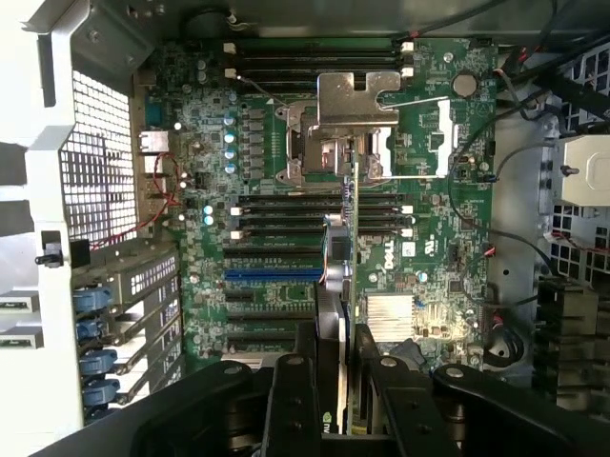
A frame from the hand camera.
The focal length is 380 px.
Seen from the camera, the surface at (474, 94) lies at a depth of thirteen inches.
The range from the camera to the surface at (599, 129) is eleven inches.
Along the camera's viewing axis, the motherboard at (438, 248) is fourteen inches out.
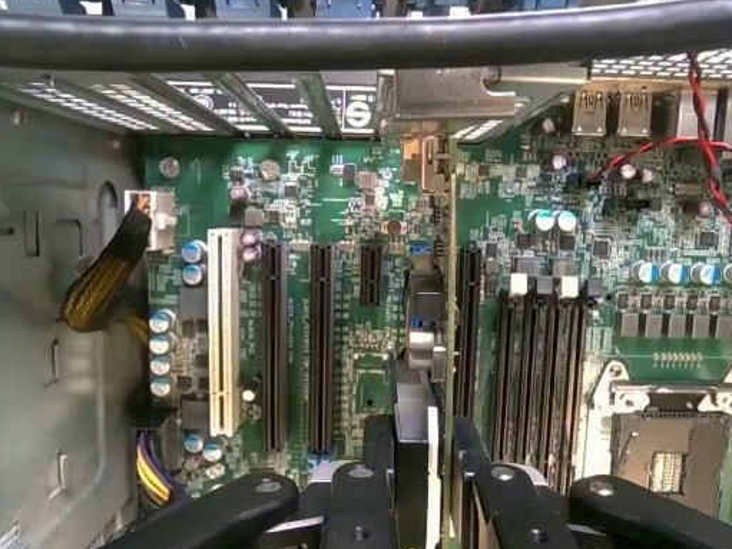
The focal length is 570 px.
Seen from the camera, the green motherboard at (291, 194) lies at a depth of nine inches.
The range from the camera to the surface at (353, 316) is ten inches.
Along the camera's viewing axis, the surface at (533, 340) is ten inches out.
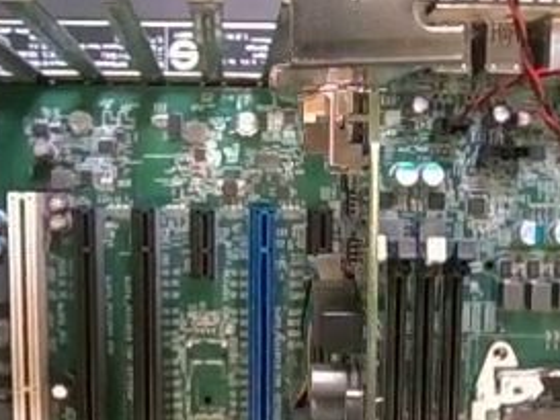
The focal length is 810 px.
Seen from the camera, the surface at (401, 169) lies at a depth of eleven inches.
The range from the camera to the surface at (558, 74) is eleven inches.
Along the camera's viewing axis, the surface at (284, 109) is twelve inches out.
